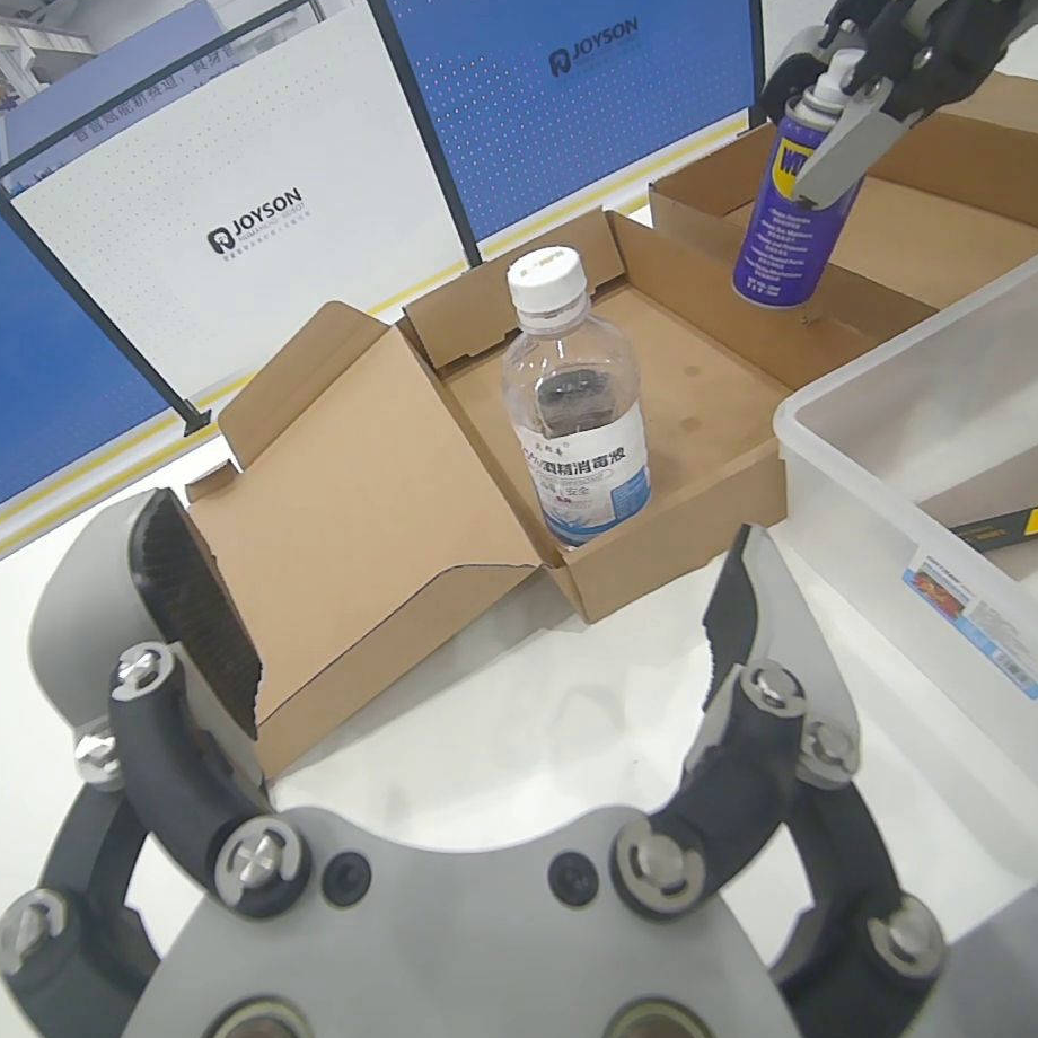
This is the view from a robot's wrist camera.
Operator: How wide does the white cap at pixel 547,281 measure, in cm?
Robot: 3.0 centimetres.
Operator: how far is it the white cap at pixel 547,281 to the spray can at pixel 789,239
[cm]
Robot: 14.3 centimetres.
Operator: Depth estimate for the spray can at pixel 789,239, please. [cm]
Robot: 25.9 centimetres.
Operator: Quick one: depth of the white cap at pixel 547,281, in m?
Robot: 0.210 metres.
